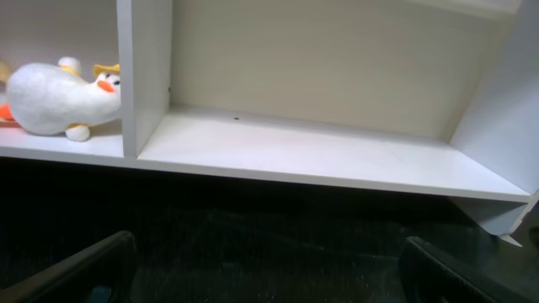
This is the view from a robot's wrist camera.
the white duck L/R of the gripper: left
lens-to-white duck distance: 29.2 cm
